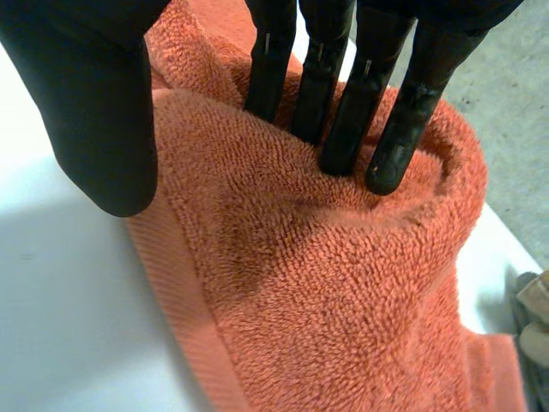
Looking through the camera, the spot at pixel 534,244 is about 21.9 inches away.
The z-distance from the camera to the spot at pixel 518,209 is 22.1 inches.
When the spot at pixel 474,54 and the spot at pixel 496,284 are compared by distance to the camera, the closer is the spot at pixel 496,284.
The vector from the spot at pixel 496,284 to the spot at pixel 534,244 has a length of 11.8 inches.
Ranking the spot at pixel 507,305 and the spot at pixel 517,93 by depth, the farther comes out as the spot at pixel 517,93.
The spot at pixel 503,100 has a depth from the camera of 21.4 inches.
